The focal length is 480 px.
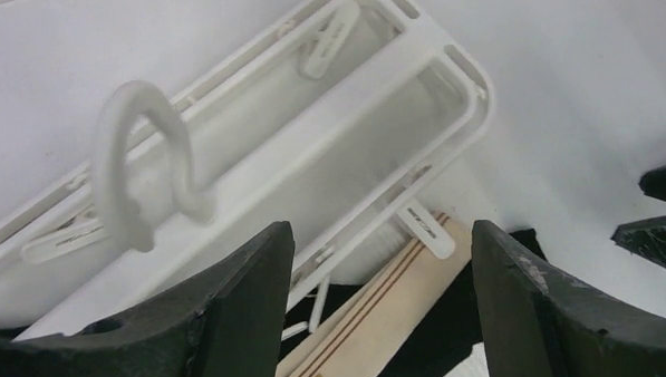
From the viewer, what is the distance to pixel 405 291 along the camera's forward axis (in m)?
0.28

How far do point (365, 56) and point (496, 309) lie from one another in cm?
23.5

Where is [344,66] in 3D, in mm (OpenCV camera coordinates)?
(8, -80, 312)

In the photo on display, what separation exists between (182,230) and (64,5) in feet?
0.56

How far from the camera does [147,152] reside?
0.30 meters

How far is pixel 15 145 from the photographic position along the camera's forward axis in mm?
297

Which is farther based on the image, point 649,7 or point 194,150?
point 649,7

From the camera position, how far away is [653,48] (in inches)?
12.95

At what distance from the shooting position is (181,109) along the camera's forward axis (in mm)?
305

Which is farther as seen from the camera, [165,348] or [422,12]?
[422,12]

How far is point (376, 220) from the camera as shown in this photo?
0.26 metres

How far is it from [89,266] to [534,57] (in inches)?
12.24

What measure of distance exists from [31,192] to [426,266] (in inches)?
9.05

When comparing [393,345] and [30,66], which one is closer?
[393,345]

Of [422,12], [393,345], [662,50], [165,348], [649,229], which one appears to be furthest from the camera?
[662,50]

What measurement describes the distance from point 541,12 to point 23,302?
372 millimetres

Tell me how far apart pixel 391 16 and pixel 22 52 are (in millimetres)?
223

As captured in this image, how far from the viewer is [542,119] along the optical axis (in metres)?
0.32

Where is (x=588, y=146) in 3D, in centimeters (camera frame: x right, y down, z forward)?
(17.7, -2.9, 31.4)

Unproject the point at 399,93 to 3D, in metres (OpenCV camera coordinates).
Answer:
(0.045, -0.063, 0.314)

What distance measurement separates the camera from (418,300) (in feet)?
0.90

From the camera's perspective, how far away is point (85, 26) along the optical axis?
1.019 ft

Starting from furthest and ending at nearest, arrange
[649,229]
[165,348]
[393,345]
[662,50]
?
1. [662,50]
2. [393,345]
3. [649,229]
4. [165,348]
